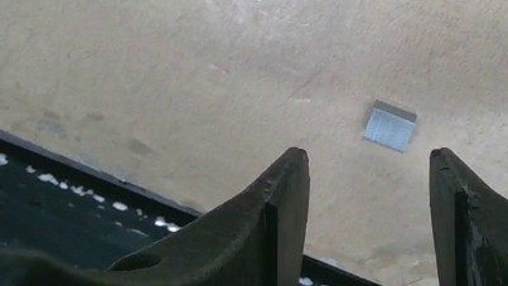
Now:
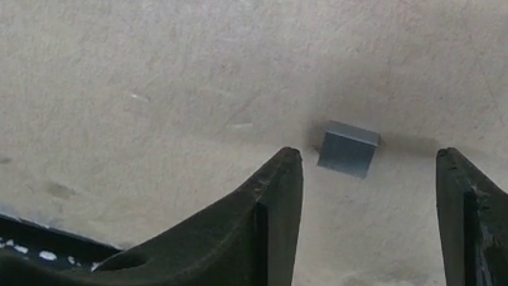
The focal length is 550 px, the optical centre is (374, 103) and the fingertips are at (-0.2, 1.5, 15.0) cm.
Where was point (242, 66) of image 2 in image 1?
[309, 48]
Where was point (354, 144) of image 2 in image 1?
[396, 122]
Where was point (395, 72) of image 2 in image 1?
[435, 62]
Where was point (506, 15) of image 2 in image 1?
out of view
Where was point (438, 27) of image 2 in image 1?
[473, 25]
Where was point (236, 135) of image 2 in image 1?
[296, 108]
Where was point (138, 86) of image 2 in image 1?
[219, 59]
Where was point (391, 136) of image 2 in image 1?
[427, 118]
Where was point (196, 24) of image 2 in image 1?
[275, 10]
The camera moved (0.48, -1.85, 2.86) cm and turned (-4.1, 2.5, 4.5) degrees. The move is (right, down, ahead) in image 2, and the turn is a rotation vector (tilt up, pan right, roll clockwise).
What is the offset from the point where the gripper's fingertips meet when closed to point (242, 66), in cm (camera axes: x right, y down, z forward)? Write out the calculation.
In image 1: (309, 48)
Lens distortion: small
Corrected for the turn = (309, 48) rotated by (4.1, -2.5, -4.5) degrees = (278, 14)
Shift in y = 14 - 66 = -52 px
Pixels from centre = 14 - 103 = -89 px
Depth = (focal length · move down - pixels from centre · move ahead) / shift = (550 · (-1.85) - (-89) · 2.86) / (-52) = (-1017.5 - (-254.54)) / (-52) = -762.96 / (-52) = 14.7 cm
Right of the camera = (x - centre x) · depth / focal length = (242 - 374) · 14.7 / 550 = -3.5 cm
Down from the camera = (y - centre y) · depth / focal length = (66 - 103) · 14.7 / 550 = -1.0 cm
From the fingertips = (right, down, depth) - fingertips = (-3.5, -1.0, 14.7) - (-0.2, 1.5, 15.0) = (-3.3, -2.5, -0.3) cm
Would the fingertips close on that exact spot? no
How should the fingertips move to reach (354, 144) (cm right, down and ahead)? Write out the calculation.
In image 1: (396, 122)
Lens distortion: small
Corrected for the turn = (396, 122) rotated by (4.1, -2.5, -4.5) degrees = (372, 82)
Shift in y = 82 - 144 = -62 px
Pixels from centre = 82 - 103 = -21 px
Depth = (focal length · move down - pixels from centre · move ahead) / shift = (550 · (-1.85) - (-21) · 2.86) / (-62) = (-1017.5 - (-60.06)) / (-62) = -957.44 / (-62) = 15.4 cm
Right of the camera = (x - centre x) · depth / focal length = (354 - 374) · 15.4 / 550 = -0.6 cm
Down from the camera = (y - centre y) · depth / focal length = (144 - 103) · 15.4 / 550 = 1.1 cm
From the fingertips = (right, down, depth) - fingertips = (-0.6, 1.1, 15.4) - (-0.2, 1.5, 15.0) = (-0.4, -0.4, 0.4) cm
Would the fingertips close on that exact spot? maybe
